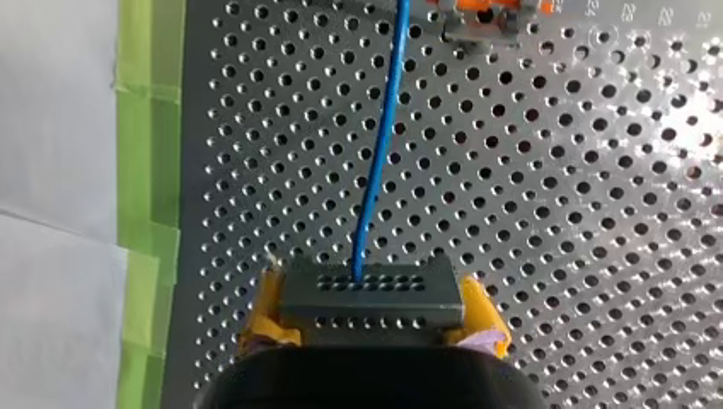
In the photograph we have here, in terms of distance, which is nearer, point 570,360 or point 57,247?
point 570,360

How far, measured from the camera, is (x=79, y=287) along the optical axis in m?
0.42

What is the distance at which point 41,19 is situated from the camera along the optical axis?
367 mm

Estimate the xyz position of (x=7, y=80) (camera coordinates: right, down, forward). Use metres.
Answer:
(-0.268, -0.104, 0.386)

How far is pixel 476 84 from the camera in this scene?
32.0 cm

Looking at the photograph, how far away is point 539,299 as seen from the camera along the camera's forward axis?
0.35m

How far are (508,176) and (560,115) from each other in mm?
48

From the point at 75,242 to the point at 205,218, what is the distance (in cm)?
11.7

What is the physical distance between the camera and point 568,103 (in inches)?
12.33

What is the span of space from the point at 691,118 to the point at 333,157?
0.22m

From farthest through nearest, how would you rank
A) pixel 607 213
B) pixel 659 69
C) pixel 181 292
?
pixel 181 292 → pixel 607 213 → pixel 659 69

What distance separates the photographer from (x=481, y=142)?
329mm

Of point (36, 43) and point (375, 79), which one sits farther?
point (36, 43)

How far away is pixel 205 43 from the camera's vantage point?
0.35 metres

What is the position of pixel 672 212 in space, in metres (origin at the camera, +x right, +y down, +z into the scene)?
(0.191, -0.004, 0.318)

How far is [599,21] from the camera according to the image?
0.980ft

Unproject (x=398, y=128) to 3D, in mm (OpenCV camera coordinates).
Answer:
(23, -60, 342)

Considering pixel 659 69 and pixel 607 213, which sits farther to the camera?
pixel 607 213

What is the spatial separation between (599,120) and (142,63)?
0.30 m

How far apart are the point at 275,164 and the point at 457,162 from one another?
126 millimetres

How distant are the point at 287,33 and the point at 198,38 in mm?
62

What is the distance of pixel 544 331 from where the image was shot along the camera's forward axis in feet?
1.17

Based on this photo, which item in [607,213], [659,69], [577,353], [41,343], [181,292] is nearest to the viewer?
[659,69]
